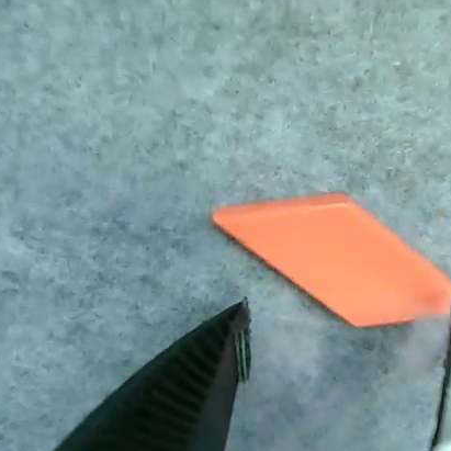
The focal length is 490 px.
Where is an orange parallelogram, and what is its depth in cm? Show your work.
Position in the image: (324, 243)
Edge pixels: (310, 293), (369, 214)
Apparent span = √((369 − 310)² + (293 − 214)²) = 99 px
True span ≈ 2.5 cm
Distance from the camera = focal length × true span / apparent span = 490 × 2.5 / 99 = 12.4 cm
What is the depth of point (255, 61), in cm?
12.1
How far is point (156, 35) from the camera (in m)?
0.119
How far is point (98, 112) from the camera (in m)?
0.124
